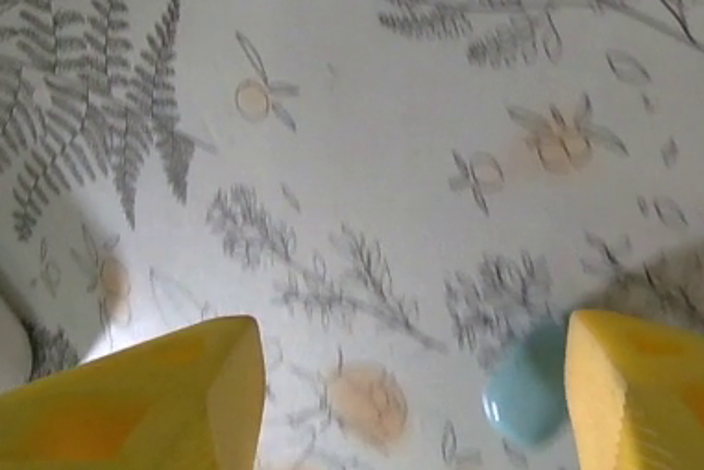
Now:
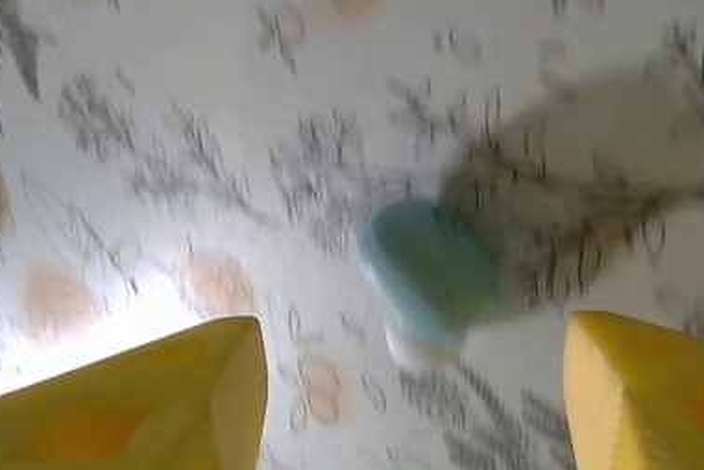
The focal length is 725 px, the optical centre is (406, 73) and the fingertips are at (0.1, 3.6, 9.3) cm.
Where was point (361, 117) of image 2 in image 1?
[551, 262]
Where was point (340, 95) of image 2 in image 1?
[532, 240]
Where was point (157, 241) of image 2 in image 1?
[303, 350]
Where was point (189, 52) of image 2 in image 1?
[370, 181]
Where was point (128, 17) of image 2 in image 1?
[304, 140]
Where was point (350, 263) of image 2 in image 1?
[521, 392]
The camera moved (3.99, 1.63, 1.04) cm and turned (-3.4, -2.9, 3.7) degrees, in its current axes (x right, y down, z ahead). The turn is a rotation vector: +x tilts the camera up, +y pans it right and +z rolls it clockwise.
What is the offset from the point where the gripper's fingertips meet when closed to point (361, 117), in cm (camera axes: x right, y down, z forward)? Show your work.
Same point in image 1: (551, 262)
Lens distortion: small
With the camera's turn undone = (551, 262) rotated by (3.4, 2.9, -3.7) degrees = (598, 208)
Disparity in x = 598 − 361 = 237 px
Pixels from centre = 598 − 406 = 192 px
Depth = (focal length × move right − pixels from centre × move ahead) ÷ disparity = (725 × 3.99 − 192 × 1.04) ÷ 237 = (2892.75 − 199.68) ÷ 237 = 2693.07 ÷ 237 = 11.4 cm
Right of the camera = (x − centre x) × depth ÷ focal length = (361 − 406) × 11.4 ÷ 725 = -0.7 cm
Down from the camera = (y − centre y) × depth ÷ focal length = (117 − 73) × 11.4 ÷ 725 = 0.7 cm
Offset = (right, down, depth) − fingertips = (-0.7, 0.7, 11.4) − (0.1, 3.6, 9.3) = (-0.8, -2.9, 2.1) cm
Between the fingers? no
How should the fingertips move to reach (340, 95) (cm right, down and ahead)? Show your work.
Same point in image 1: (532, 240)
Lens distortion: small
With the camera's turn undone = (532, 240) rotated by (3.4, 2.9, -3.7) degrees = (578, 187)
Disparity in x = 578 − 340 = 238 px
Pixels from centre = 578 − 406 = 172 px
Depth = (focal length × move right − pixels from centre × move ahead) ÷ disparity = (725 × 3.99 − 172 × 1.04) ÷ 238 = (2892.75 − 178.88) ÷ 238 = 2713.87 ÷ 238 = 11.4 cm
Right of the camera = (x − centre x) × depth ÷ focal length = (340 − 406) × 11.4 ÷ 725 = -1.0 cm
Down from the camera = (y − centre y) × depth ÷ focal length = (95 − 73) × 11.4 ÷ 725 = 0.3 cm
Offset = (right, down, depth) − fingertips = (-1.0, 0.3, 11.4) − (0.1, 3.6, 9.3) = (-1.1, -3.3, 2.1) cm
Between the fingers? no
